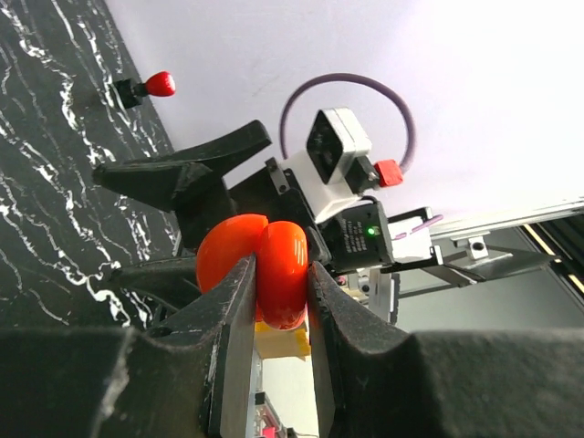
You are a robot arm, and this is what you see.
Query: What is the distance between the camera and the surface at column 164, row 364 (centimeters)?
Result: 4.6 centimeters
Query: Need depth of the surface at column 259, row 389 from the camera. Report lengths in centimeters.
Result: 95.3 centimeters
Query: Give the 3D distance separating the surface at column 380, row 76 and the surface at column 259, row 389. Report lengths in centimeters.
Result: 81.5 centimeters
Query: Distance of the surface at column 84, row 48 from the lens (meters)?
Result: 0.457 meters
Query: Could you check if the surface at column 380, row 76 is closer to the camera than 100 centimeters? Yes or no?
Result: yes
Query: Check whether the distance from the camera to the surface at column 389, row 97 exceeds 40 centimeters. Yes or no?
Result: yes
